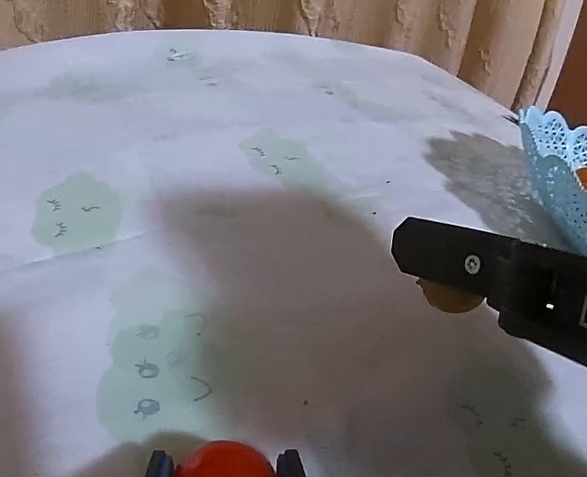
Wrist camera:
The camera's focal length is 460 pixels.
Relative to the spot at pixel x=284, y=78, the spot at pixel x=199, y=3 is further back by 19.7 cm.
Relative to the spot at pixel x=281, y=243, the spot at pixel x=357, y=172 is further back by 7.1 cm.
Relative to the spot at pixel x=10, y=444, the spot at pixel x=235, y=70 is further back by 29.4 cm.
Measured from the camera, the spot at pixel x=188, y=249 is 19.5 cm away.
